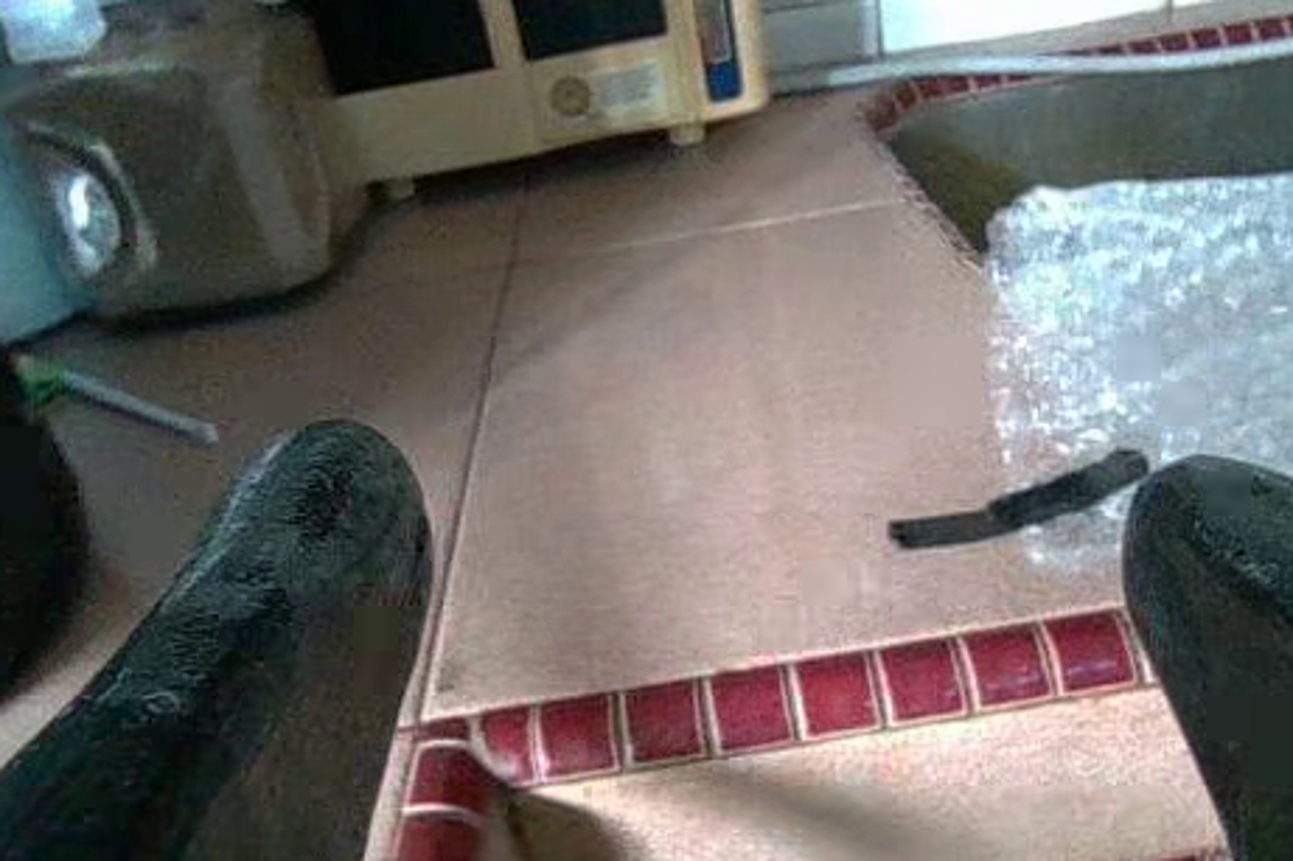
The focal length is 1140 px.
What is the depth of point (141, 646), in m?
0.069
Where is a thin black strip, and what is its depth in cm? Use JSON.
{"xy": [1022, 503], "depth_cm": 28.1}
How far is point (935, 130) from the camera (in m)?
0.633
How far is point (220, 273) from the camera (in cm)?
45.6
